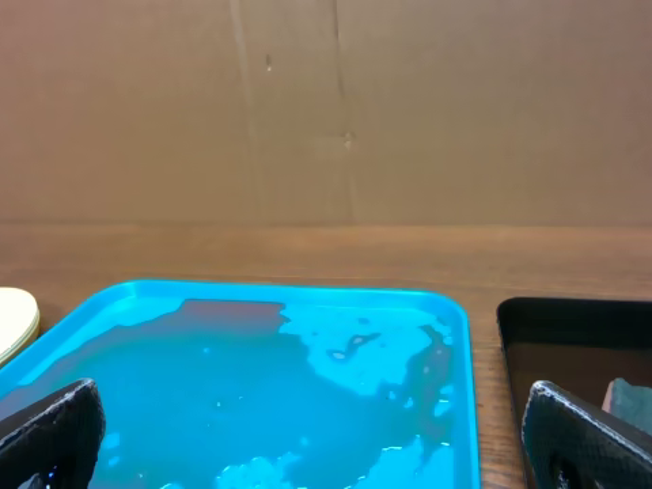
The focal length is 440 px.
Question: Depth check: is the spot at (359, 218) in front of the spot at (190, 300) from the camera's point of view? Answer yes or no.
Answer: No.

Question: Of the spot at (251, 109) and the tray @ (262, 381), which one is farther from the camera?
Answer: The spot at (251, 109).

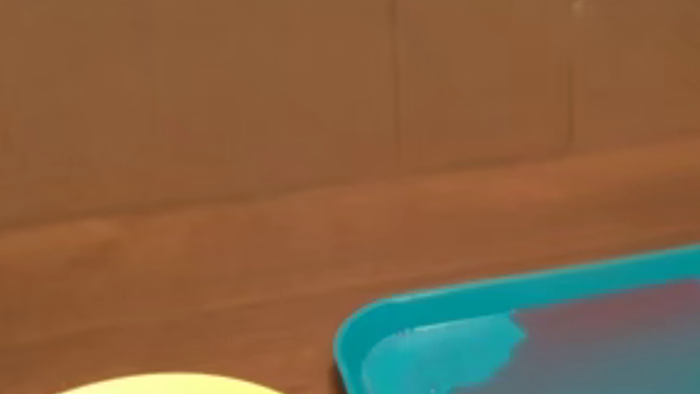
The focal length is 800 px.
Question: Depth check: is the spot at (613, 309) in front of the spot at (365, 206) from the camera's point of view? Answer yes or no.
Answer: Yes.

